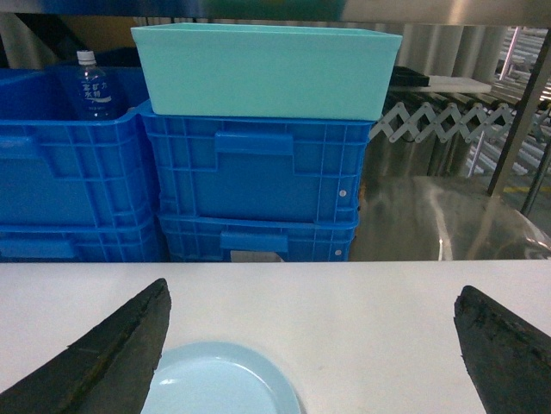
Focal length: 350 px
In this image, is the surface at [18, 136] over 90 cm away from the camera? no
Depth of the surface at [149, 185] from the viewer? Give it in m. about 0.52 m
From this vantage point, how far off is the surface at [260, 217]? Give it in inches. about 21 in
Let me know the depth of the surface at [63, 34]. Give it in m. about 1.15 m
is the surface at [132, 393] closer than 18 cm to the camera yes
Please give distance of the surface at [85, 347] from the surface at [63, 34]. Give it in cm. about 143 cm
